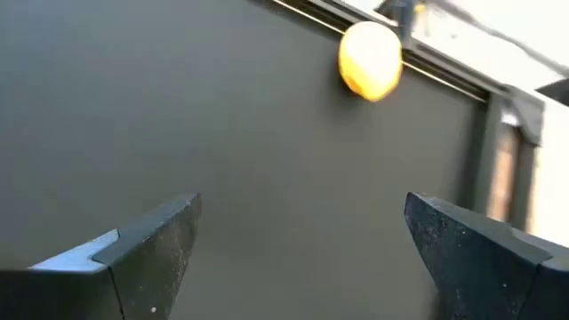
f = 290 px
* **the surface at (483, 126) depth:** 35.6 centimetres.
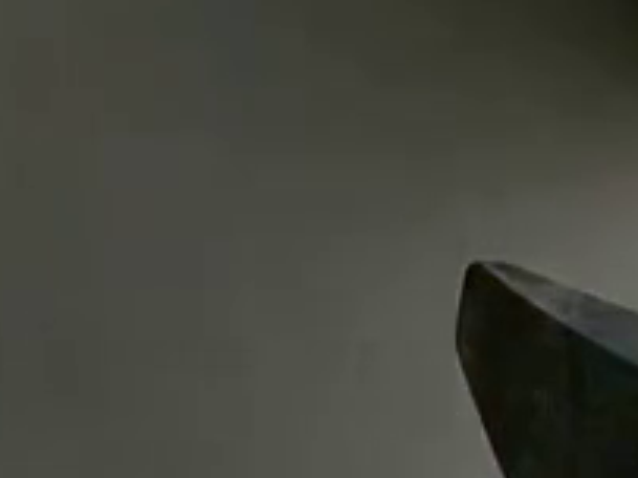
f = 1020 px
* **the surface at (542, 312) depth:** 10.1 centimetres.
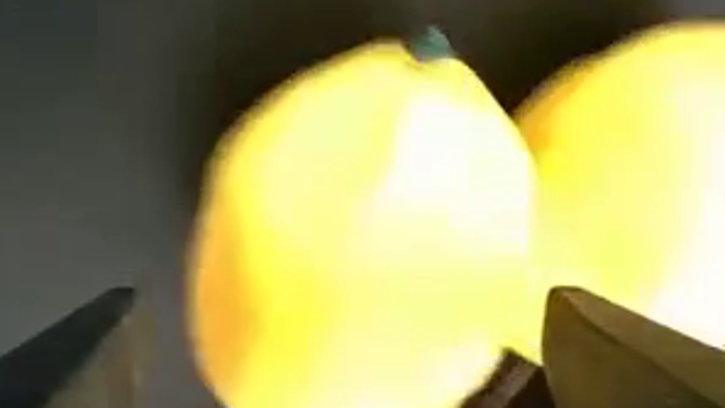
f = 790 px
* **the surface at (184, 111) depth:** 13.5 centimetres.
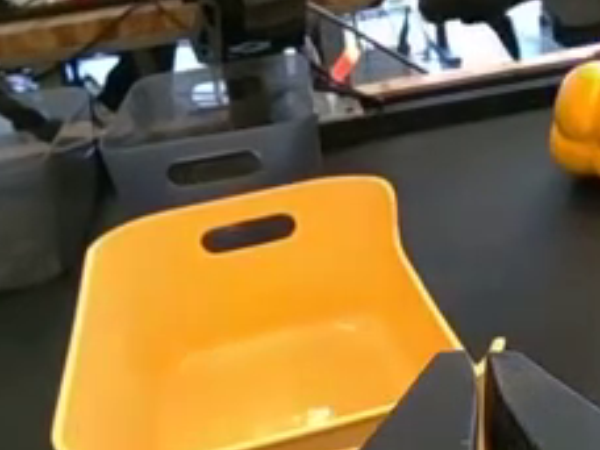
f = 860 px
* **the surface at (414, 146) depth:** 70.0 centimetres.
